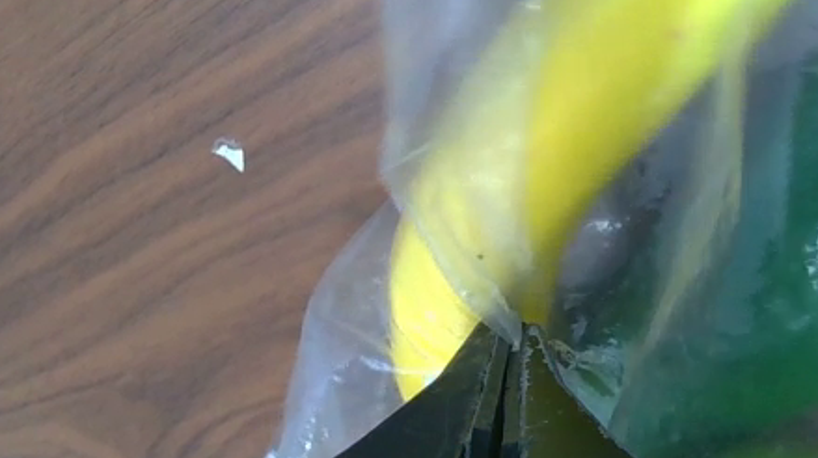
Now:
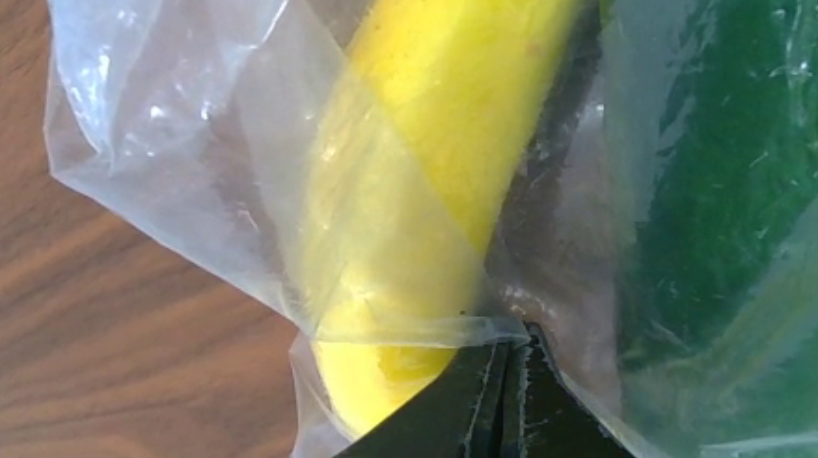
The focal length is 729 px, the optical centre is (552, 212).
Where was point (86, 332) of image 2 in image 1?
[15, 316]
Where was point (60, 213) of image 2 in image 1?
out of view
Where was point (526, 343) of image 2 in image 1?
on the gripper
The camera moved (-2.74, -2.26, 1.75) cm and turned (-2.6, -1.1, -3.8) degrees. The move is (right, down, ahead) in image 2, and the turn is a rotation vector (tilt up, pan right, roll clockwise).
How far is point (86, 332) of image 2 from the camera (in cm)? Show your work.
Match in image 1: (15, 316)
Lens distortion: too large to triangulate
Depth by eye ≈ 20.2 cm
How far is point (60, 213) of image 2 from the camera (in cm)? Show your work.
Match in image 1: out of view, so can't triangulate
Depth by eye ≈ 17.6 cm
